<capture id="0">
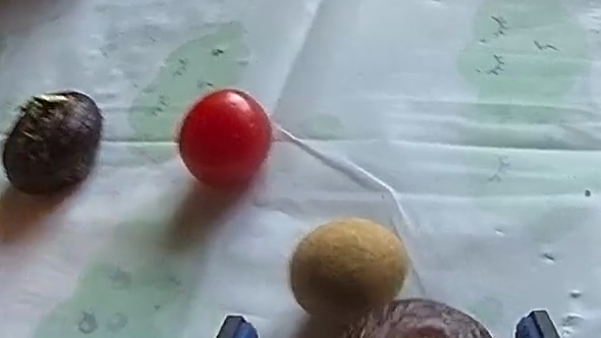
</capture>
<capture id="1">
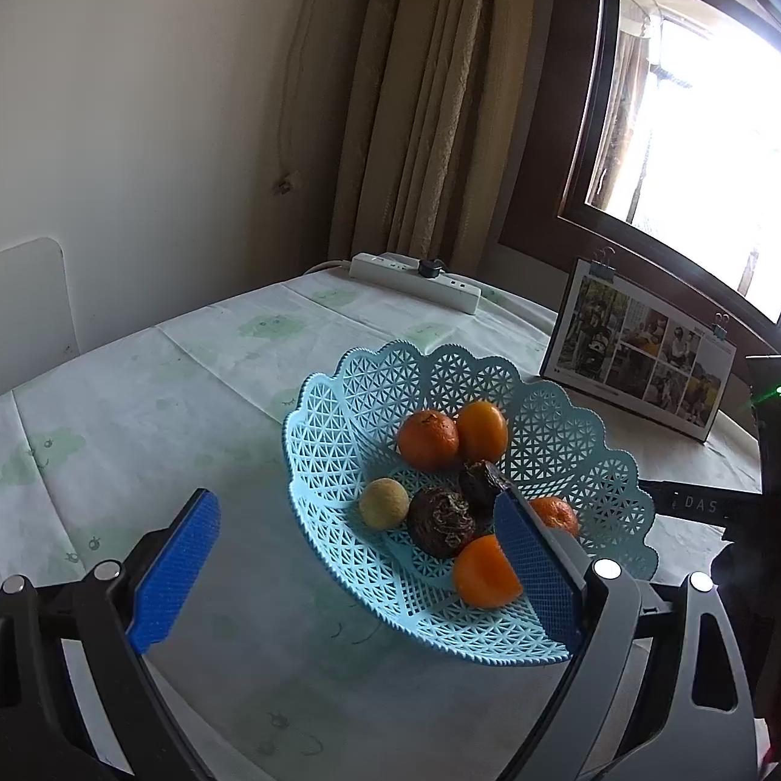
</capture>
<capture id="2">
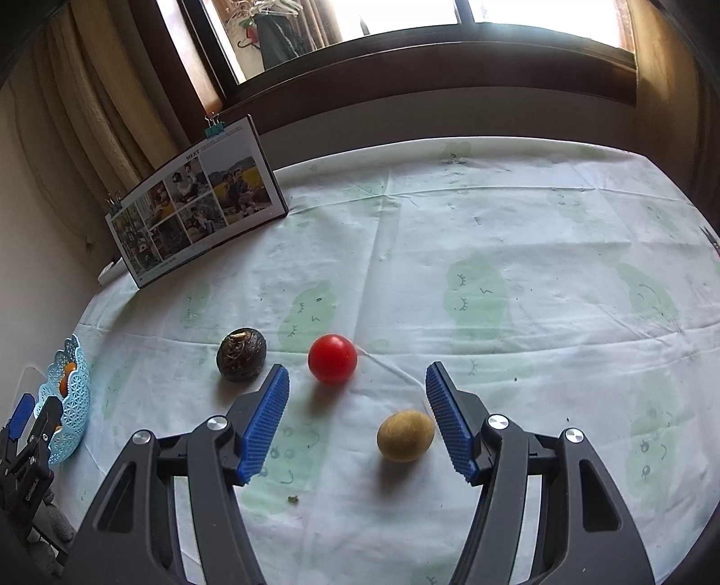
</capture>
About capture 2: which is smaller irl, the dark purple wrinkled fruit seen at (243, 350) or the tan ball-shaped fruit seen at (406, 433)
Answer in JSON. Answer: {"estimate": "tan ball-shaped fruit"}
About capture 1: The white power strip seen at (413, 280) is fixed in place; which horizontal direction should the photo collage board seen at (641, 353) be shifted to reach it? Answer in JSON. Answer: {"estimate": "left"}
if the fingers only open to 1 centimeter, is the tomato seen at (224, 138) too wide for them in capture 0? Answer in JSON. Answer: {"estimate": true}
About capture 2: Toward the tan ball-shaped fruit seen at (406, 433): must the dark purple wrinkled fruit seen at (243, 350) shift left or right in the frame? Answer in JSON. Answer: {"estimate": "right"}
